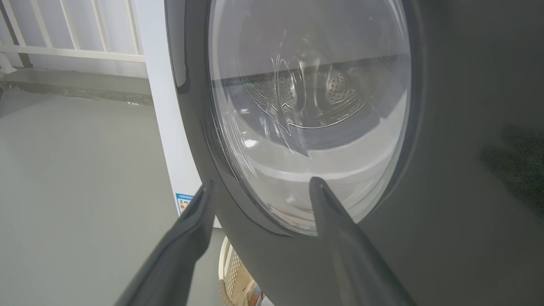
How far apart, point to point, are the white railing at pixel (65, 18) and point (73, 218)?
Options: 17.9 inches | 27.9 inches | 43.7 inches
43.7 inches
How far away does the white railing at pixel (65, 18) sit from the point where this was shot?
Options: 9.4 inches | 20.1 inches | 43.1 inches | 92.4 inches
43.1 inches
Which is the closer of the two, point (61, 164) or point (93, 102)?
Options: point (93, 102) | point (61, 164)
point (61, 164)
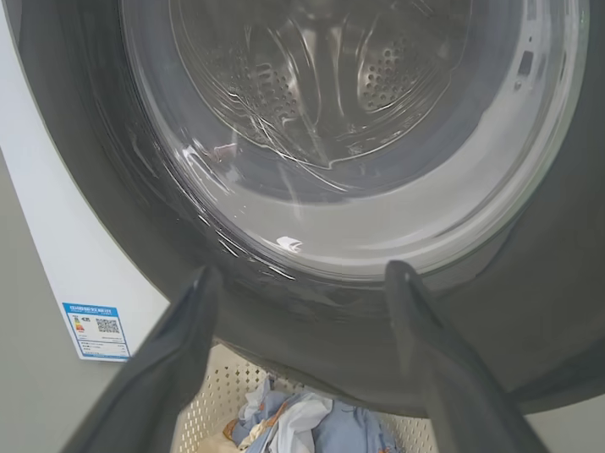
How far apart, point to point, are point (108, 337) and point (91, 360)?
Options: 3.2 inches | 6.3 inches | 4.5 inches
3.2 inches
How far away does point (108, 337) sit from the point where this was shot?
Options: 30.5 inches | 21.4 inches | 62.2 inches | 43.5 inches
21.4 inches
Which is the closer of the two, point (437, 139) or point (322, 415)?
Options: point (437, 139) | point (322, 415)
point (437, 139)
